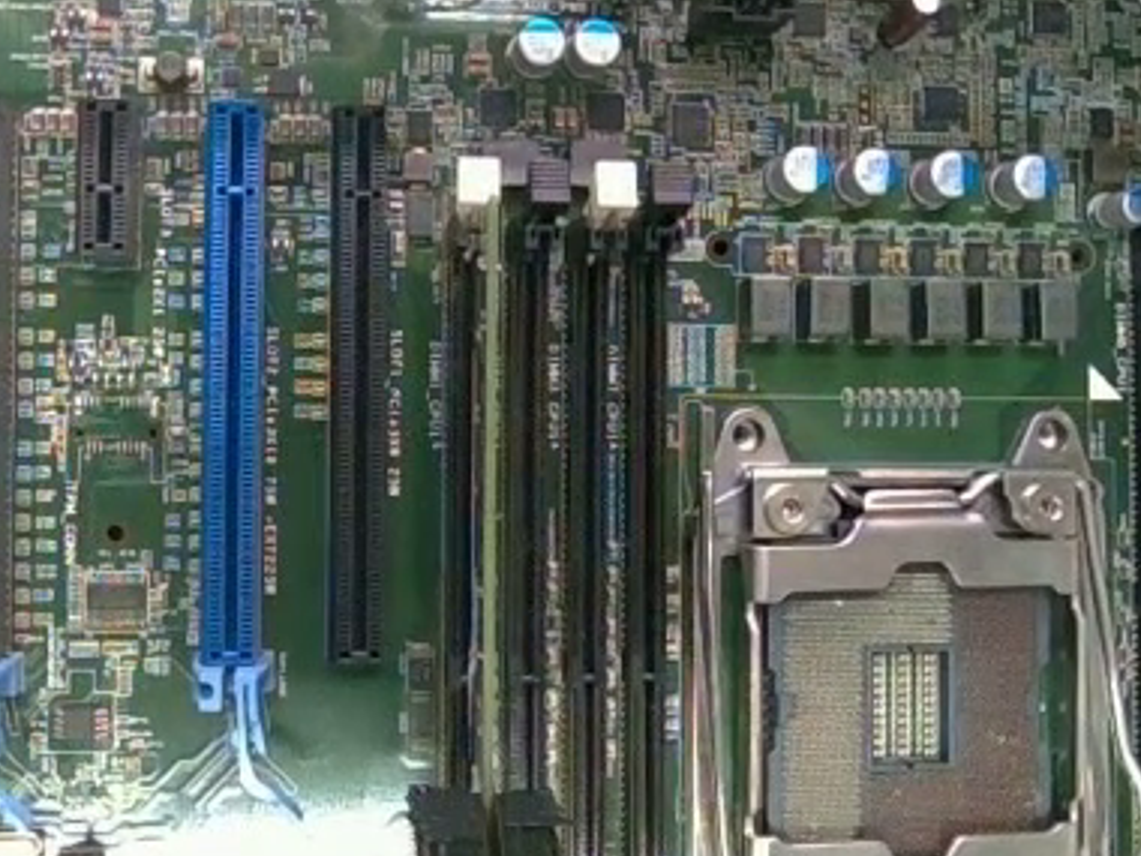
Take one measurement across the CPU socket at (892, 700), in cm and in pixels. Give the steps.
True size ≈ 8.0 cm
Edges: (685, 696), (1123, 705)
Size in pixels = √((1123 − 685)² + (705 − 696)²) = 438 px
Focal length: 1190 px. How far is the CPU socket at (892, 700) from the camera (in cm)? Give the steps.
Depth = focal length × true size ÷ size in pixels = 1190 × 8.0 ÷ 438 = 21.7 cm
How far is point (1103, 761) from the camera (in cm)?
20.9
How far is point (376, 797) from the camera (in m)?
0.200
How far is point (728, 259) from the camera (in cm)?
20.9
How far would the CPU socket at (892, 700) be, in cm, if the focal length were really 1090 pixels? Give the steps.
Depth = focal length × true size ÷ size in pixels = 1090 × 8.0 ÷ 438 = 19.9 cm
